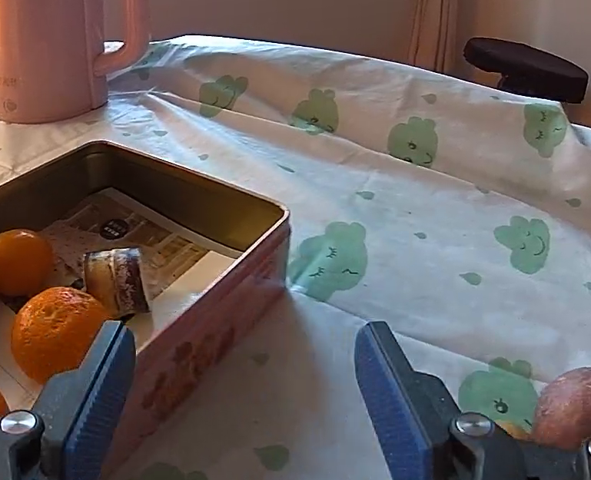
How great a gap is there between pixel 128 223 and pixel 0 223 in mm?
80

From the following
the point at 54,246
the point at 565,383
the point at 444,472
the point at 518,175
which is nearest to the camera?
the point at 444,472

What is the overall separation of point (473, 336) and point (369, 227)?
10.2cm

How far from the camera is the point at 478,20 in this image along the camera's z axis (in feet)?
7.241

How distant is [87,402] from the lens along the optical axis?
8.5 cm

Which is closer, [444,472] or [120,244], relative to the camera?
[444,472]

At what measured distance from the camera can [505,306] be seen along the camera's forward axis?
0.830 ft

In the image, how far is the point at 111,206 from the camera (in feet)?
0.945

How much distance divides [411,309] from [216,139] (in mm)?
220

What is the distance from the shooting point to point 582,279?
0.276 metres

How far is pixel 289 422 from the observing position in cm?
18.4

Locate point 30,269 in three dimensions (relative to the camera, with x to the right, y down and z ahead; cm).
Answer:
(-13.2, 1.7, 21.0)

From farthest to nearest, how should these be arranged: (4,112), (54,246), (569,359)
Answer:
(4,112) > (54,246) > (569,359)

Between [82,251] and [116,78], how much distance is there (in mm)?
298

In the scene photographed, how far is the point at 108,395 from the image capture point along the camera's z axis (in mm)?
95

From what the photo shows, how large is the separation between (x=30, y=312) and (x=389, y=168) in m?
0.283

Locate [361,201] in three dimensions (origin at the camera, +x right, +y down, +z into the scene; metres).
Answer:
(0.047, -0.027, 0.329)

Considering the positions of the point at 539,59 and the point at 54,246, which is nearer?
the point at 54,246

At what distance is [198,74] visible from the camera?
441mm

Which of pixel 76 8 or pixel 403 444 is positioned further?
pixel 76 8

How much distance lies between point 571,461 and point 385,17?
218.6 cm

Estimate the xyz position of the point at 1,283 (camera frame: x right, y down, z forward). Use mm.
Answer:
(-146, 24, 203)

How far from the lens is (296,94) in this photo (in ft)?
1.376
